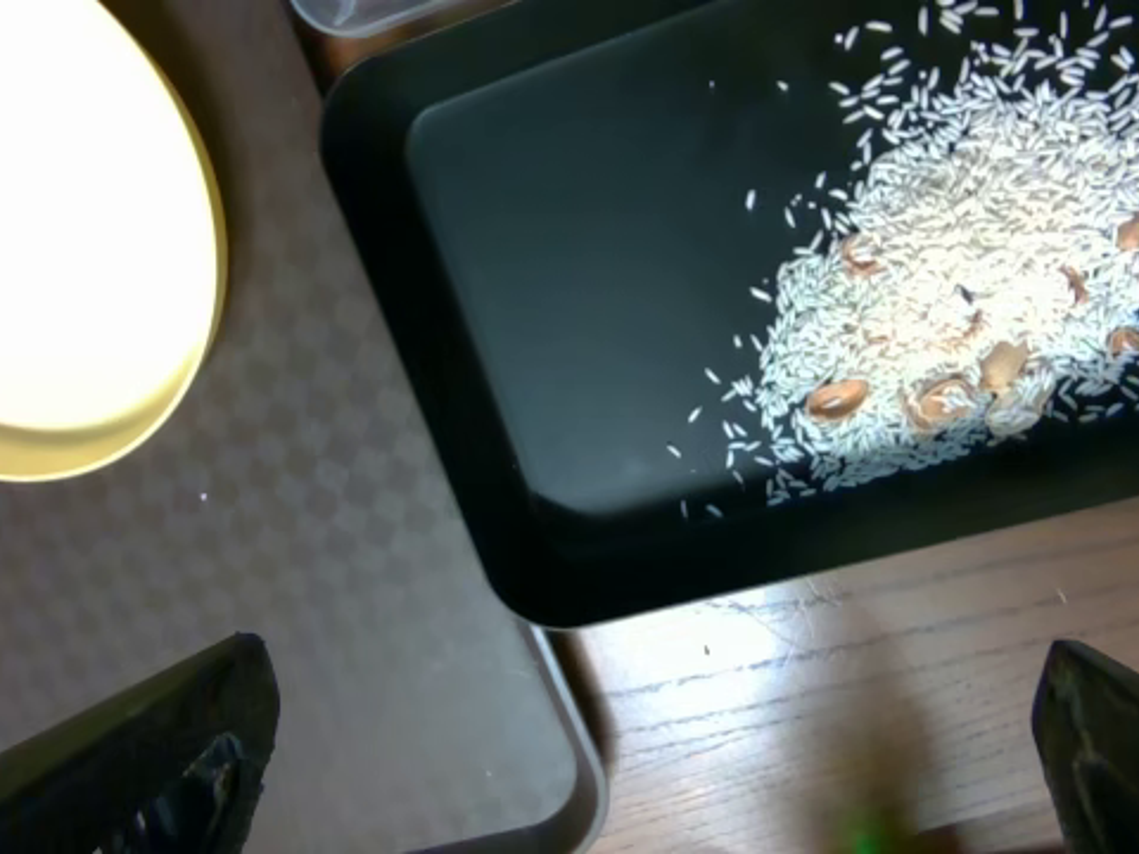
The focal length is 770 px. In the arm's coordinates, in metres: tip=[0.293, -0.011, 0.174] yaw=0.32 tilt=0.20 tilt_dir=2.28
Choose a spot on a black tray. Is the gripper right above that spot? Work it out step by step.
Black tray: at (544, 155)
Spot straight below the gripper: (687, 396)
Gap right in the image ≈ -0.049 m
Gap up in the image ≈ 0.082 m
Image right, in the arm's axes = (cos(yaw), sin(yaw)) = (cos(0.32), sin(0.32)) = (0.949, 0.315)
Image up, in the arm's axes = (-sin(yaw), cos(yaw)) = (-0.315, 0.949)
Move = gap right × image right + gap up × image up = -0.049 × (0.949, 0.315) + 0.082 × (-0.315, 0.949) = (-0.072, 0.062) m
Target = tip + move = (0.293, -0.011) + (-0.072, 0.062) = (0.221, 0.051) m
Distance to move = √((-0.072)² + 0.062²) = 0.095 m
Lined up (within 0.02 m)? 0.095 ≥ 0.02, so no
